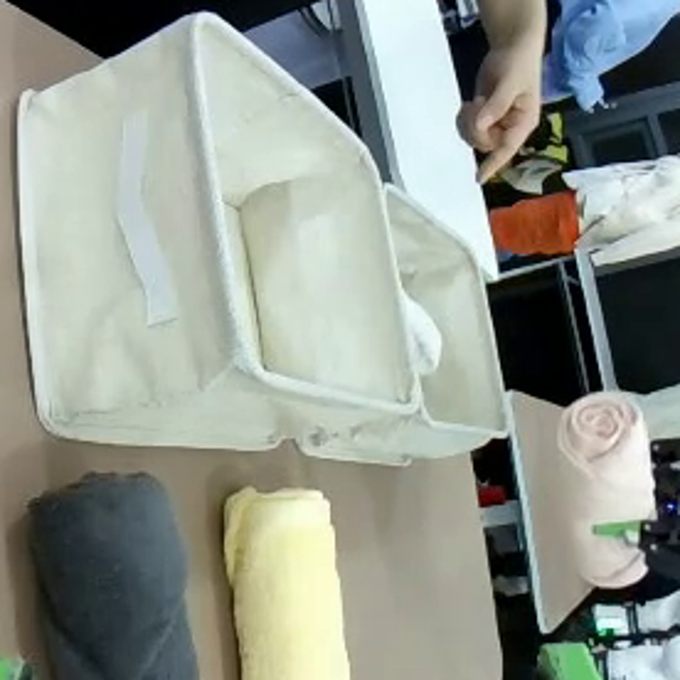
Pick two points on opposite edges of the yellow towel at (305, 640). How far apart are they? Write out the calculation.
True size ≈ 7.2 cm
Edges: (241, 646), (344, 637)
Size in pixels = √((344 - 241)² + (646 - 637)²) = 103 px
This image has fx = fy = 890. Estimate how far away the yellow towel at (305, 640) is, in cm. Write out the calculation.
Distance = focal length · true size / size in pixels = 890 · 7.2 / 103 = 62.2 cm
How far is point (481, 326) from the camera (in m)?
0.968
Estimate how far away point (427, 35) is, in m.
1.651
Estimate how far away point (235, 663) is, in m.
0.610
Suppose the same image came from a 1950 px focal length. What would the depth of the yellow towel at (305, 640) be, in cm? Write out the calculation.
Distance = focal length · true size / size in pixels = 1950 · 7.2 / 103 = 136.3 cm
